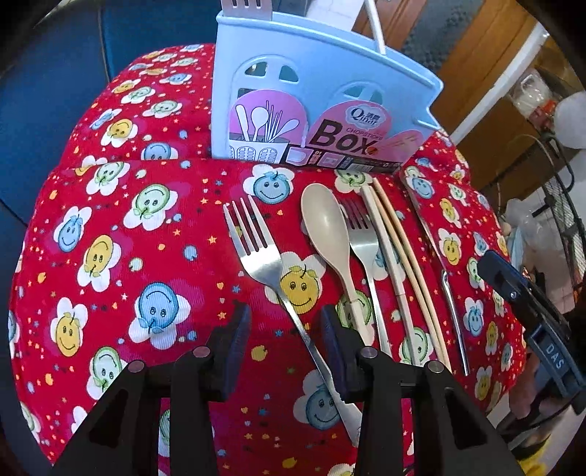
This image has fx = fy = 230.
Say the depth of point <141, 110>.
6.5 inches.
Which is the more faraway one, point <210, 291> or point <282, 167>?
Point <282, 167>.
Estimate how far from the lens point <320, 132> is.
5.5 inches.
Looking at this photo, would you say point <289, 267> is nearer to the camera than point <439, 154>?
Yes.
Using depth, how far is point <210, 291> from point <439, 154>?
13.3 inches.
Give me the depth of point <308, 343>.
4.8 inches.
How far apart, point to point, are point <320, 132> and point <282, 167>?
1.7 inches.
